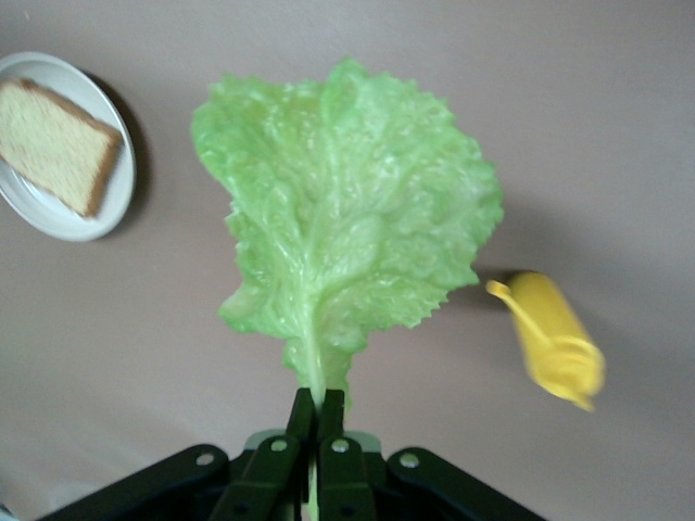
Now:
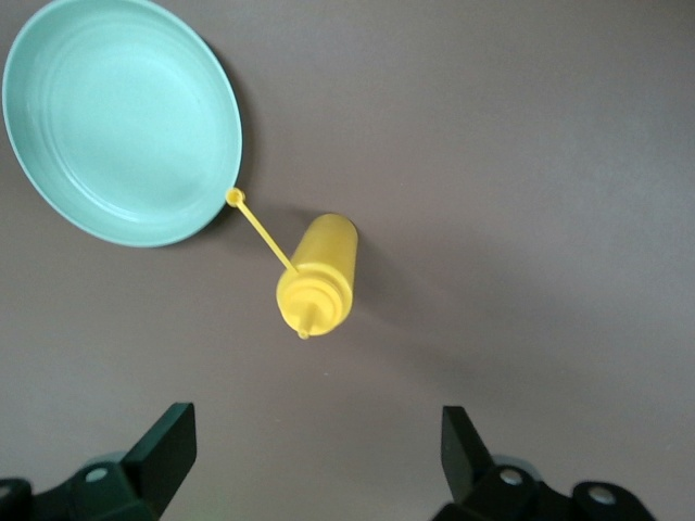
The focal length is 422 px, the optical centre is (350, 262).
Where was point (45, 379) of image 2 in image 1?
[279, 426]
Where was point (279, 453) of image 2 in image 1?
hidden
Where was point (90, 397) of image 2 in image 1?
hidden
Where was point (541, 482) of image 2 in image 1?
on the gripper
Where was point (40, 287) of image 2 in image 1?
[277, 352]
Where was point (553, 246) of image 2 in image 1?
out of view
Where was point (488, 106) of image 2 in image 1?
out of view
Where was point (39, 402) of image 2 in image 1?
hidden
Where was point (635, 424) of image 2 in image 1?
out of view
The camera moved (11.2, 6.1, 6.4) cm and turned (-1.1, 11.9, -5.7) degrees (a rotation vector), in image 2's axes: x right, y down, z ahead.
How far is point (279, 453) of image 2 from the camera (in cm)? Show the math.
Match in image 1: hidden, so can't triangulate
Depth ≈ 47.8 cm
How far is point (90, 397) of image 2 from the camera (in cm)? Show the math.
Match in image 1: hidden, so can't triangulate
Depth ≈ 46.7 cm
